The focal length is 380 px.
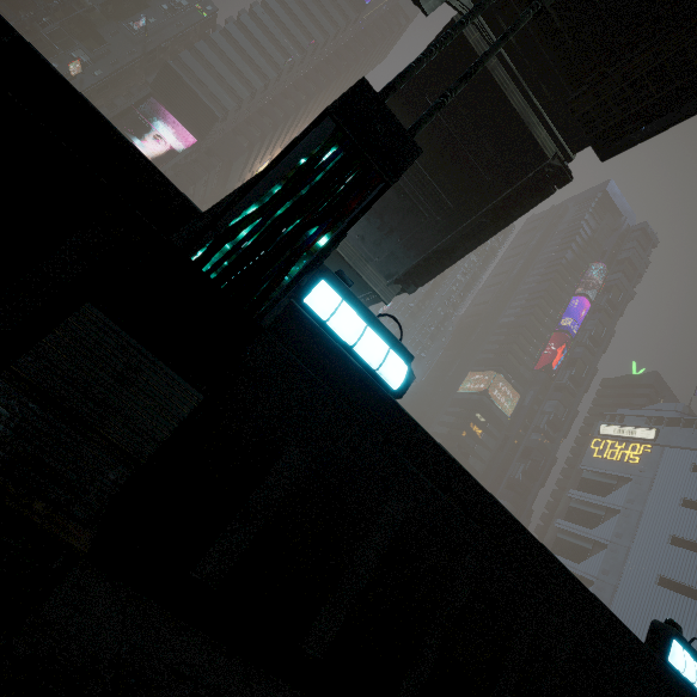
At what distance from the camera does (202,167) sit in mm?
57688

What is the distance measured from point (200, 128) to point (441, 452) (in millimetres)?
63563

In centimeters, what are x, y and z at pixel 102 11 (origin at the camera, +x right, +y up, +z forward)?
(-3369, 4613, 5166)

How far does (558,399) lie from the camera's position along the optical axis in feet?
264

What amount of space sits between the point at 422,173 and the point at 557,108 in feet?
11.9

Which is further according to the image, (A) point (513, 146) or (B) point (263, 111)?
(B) point (263, 111)

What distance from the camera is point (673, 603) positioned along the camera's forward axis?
49.7 m

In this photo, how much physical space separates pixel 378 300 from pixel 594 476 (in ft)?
239

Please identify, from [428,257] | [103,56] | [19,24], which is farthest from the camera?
[103,56]

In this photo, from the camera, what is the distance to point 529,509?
72.7 metres

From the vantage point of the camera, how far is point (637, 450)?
6624cm

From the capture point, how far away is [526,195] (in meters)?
10.9

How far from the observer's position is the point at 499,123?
394 inches

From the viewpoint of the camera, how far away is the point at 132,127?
6117cm

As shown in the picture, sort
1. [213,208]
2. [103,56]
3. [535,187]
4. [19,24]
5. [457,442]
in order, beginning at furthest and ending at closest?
[457,442] > [103,56] > [19,24] > [535,187] > [213,208]

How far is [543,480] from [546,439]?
26.3ft

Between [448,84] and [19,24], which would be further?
[19,24]

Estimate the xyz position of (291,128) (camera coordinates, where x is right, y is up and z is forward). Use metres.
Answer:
(-10.69, 40.97, 70.76)

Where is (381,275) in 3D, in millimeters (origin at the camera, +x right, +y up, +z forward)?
(1167, 2558, 13364)

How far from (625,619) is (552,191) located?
65921mm

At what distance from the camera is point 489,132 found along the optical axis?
1015 centimetres

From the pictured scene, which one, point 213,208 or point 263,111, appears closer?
point 213,208

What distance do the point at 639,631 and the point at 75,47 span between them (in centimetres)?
10611
